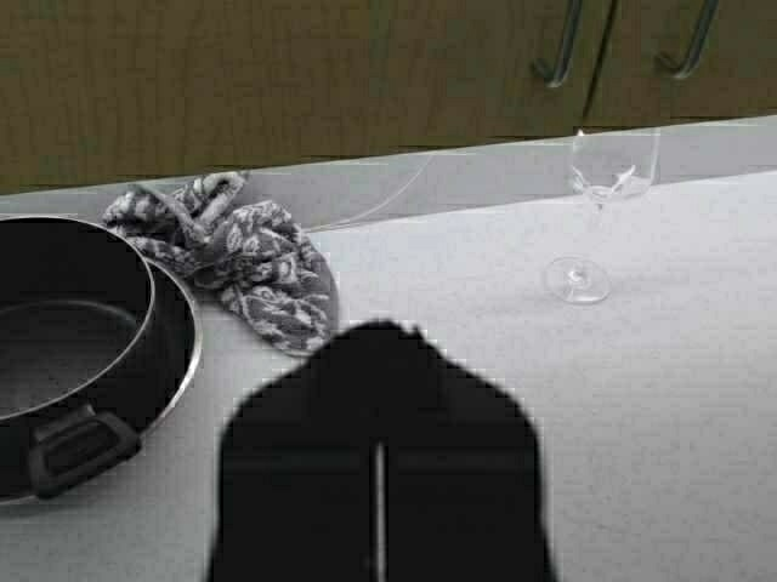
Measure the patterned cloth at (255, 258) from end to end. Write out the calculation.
Real size ~ 20.1 cm
Endpoints: (161, 192), (335, 314)
Apparent size = sqrt((335 - 161)**2 + (314 - 192)**2) = 213 px
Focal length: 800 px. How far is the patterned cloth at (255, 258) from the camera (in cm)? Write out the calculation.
Depth = focal length * real size / apparent size = 800 * 20.1 / 213 = 75.5 cm
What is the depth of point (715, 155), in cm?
97.7
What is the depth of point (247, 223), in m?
0.79
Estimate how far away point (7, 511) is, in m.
0.62
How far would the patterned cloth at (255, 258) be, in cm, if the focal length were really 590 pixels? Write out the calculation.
Depth = focal length * real size / apparent size = 590 * 20.1 / 213 = 55.7 cm
